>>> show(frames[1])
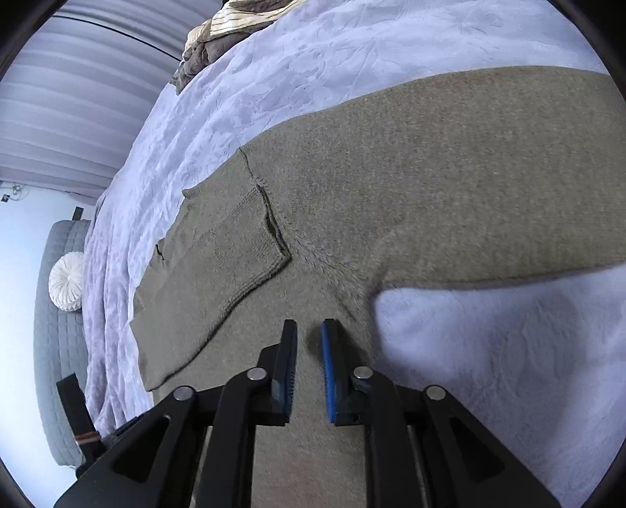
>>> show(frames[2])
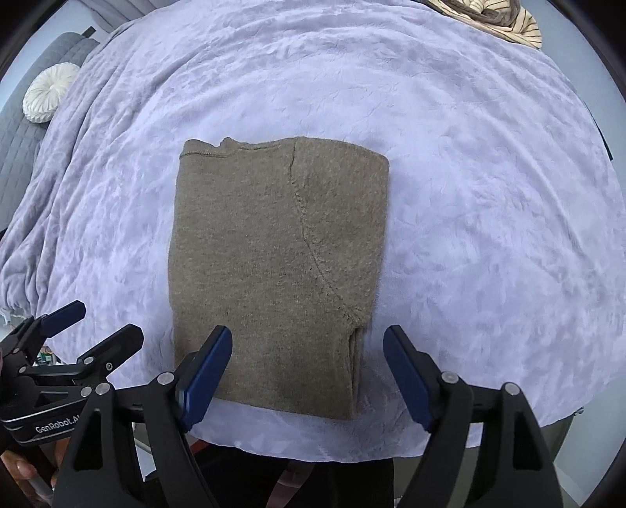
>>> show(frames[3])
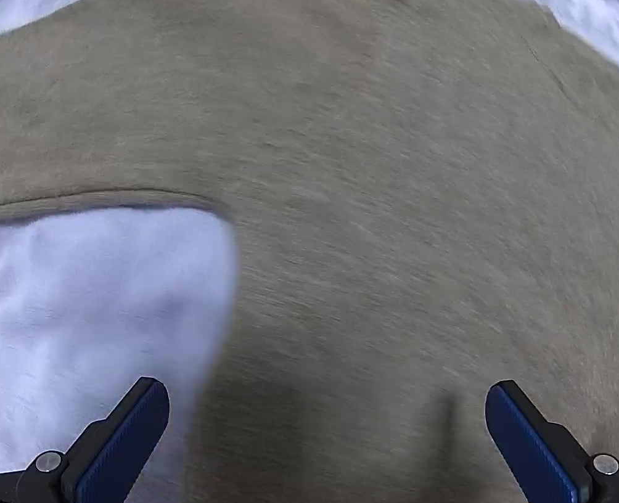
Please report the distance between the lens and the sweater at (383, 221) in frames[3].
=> Roughly 14.5 centimeters from the viewpoint.
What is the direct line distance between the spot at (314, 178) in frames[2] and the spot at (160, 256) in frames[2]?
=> ~23.7 centimeters
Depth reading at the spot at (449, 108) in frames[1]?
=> The camera is 10.4 centimeters from the spot at (449, 108) in frames[1].
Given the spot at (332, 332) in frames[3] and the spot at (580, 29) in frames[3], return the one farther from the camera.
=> That would be the spot at (580, 29) in frames[3].
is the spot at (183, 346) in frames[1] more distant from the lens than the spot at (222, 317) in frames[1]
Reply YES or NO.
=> YES.
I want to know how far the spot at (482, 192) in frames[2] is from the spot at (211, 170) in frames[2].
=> Estimated: 31.3 centimeters.
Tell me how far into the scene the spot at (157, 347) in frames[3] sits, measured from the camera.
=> Depth: 12.3 centimeters.
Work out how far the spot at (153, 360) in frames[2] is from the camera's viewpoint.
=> Maybe 27.0 centimeters.
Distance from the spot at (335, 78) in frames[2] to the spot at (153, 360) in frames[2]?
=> I'd say 47.6 centimeters.
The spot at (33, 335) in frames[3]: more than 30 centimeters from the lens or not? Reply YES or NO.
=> NO.
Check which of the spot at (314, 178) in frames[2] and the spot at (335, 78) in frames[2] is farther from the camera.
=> the spot at (335, 78) in frames[2]
